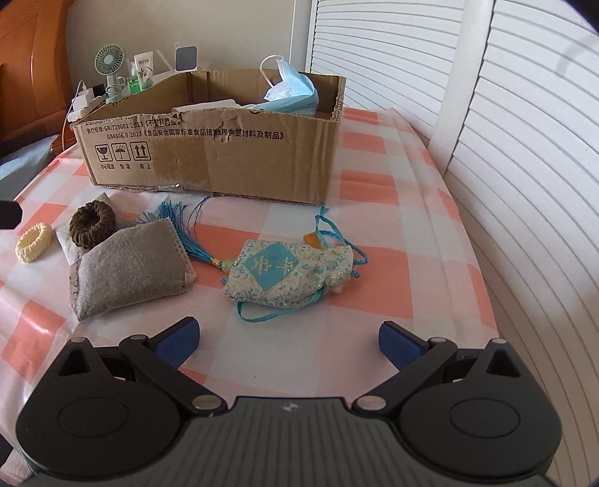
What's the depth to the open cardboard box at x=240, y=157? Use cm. about 20.2 centimetres
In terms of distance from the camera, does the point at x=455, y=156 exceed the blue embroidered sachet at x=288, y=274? yep
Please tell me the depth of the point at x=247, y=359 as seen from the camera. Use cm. about 14.0 centimetres
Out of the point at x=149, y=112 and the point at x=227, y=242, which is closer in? the point at x=227, y=242
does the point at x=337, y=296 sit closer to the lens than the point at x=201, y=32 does yep
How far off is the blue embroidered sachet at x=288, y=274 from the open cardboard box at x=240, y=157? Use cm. about 10.3 centimetres
